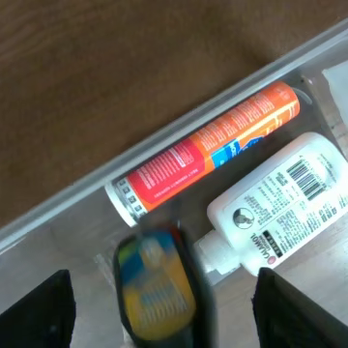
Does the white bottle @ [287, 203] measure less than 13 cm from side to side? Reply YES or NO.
YES
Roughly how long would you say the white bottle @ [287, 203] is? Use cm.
11.9 cm
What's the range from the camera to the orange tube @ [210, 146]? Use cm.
20.2 cm
